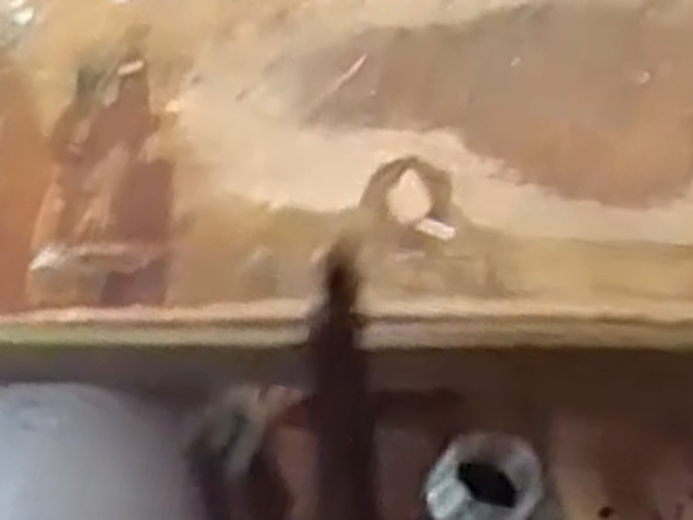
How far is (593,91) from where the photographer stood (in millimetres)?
418

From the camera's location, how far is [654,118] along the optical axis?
0.41 m

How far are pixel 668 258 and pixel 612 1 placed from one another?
0.312 ft

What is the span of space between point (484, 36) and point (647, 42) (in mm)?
53

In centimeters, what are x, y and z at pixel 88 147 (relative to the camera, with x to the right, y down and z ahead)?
(-8.2, -3.6, 42.1)

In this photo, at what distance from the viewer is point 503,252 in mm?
394

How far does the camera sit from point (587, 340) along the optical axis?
0.38m

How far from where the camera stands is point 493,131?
1.358 ft

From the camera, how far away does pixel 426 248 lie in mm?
394

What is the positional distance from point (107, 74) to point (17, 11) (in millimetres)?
43

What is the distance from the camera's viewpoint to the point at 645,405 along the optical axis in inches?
41.43

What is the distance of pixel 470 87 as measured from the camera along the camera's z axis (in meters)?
0.42

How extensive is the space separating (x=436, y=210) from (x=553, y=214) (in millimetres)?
35

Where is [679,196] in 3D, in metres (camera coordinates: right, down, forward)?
(0.100, -0.019, 0.398)

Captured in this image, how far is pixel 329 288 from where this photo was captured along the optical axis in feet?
1.29

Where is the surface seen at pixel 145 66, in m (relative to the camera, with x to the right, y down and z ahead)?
(-0.066, -0.064, 0.434)

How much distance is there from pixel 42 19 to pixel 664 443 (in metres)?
0.73

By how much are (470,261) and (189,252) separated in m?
0.09
